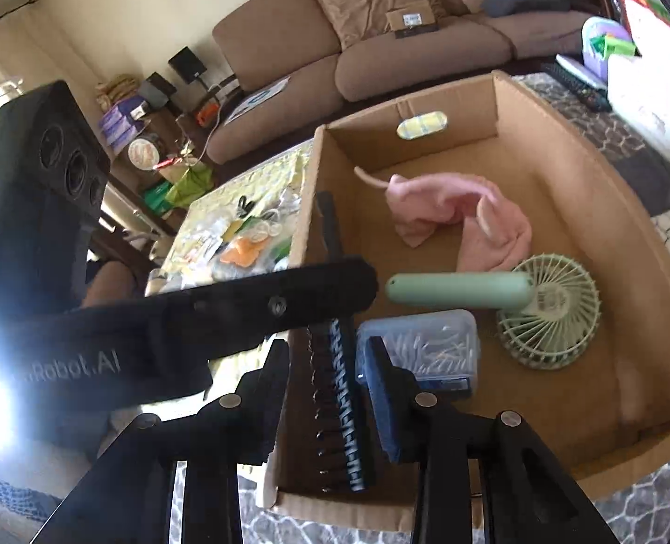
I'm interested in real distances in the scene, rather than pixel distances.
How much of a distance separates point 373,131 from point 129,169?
188.2 centimetres

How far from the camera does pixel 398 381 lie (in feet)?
0.286

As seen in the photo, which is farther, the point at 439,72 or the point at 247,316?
the point at 439,72

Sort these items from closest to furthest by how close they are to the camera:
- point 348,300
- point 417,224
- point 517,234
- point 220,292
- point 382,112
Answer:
point 220,292 < point 348,300 < point 517,234 < point 417,224 < point 382,112

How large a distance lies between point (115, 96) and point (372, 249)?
2042 millimetres

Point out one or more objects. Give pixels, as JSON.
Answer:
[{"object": "box", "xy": [579, 159]}, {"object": "black hairbrush", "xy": [339, 397]}]

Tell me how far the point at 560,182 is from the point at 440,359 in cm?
19.6

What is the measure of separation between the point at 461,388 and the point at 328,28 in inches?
60.49

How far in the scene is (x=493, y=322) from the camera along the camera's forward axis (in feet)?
0.622

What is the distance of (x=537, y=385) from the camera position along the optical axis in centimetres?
14.9

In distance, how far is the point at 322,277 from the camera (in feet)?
0.264

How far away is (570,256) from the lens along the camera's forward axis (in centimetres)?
18.1

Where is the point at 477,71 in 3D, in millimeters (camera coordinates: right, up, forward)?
(468, 645, 676)

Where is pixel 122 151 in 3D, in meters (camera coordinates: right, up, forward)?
(-1.361, 0.785, 1.358)

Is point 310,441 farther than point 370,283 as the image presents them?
Yes

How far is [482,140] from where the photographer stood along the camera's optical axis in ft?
0.985

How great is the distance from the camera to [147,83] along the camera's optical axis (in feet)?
3.831

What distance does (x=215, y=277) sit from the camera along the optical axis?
0.301m
